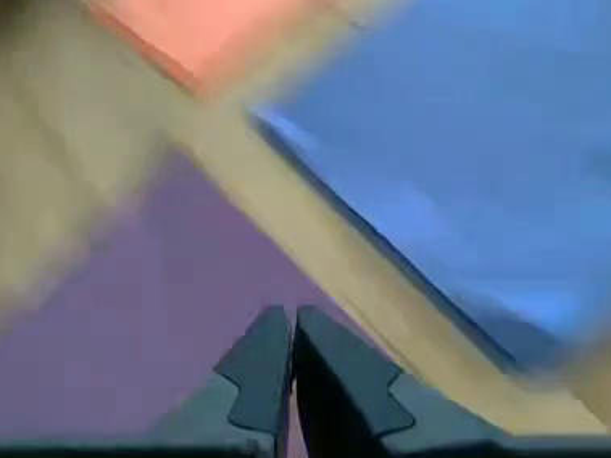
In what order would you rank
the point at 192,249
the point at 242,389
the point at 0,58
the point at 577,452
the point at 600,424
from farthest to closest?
the point at 0,58 → the point at 192,249 → the point at 600,424 → the point at 242,389 → the point at 577,452

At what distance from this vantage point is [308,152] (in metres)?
0.34

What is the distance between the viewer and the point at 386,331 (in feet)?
0.86

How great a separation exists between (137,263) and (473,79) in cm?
23.6

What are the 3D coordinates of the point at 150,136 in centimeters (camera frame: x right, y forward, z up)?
(-12.1, 39.8, 7.2)

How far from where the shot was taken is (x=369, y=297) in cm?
27.3

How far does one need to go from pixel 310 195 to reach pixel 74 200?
19.7 cm

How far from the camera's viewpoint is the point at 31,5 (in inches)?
23.28

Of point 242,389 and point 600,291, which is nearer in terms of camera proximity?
point 242,389

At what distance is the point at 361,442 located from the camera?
0.211 feet

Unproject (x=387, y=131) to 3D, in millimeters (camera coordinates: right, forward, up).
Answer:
(48, 322, 58)

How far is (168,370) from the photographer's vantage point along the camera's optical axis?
28.9 cm

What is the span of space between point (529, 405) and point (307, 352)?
17.6 cm

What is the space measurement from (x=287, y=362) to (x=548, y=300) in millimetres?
200

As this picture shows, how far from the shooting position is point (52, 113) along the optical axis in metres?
0.47

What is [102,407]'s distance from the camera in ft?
0.95

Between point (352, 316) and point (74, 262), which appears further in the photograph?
point (74, 262)

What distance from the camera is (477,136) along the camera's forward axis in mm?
299

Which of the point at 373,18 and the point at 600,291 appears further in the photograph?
the point at 373,18

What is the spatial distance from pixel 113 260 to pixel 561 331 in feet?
0.87

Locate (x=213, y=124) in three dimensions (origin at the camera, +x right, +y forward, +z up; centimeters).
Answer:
(-6.8, 38.0, 7.6)

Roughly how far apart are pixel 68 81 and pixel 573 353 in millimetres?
464

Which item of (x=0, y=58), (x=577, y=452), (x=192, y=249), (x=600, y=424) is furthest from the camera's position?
(x=0, y=58)
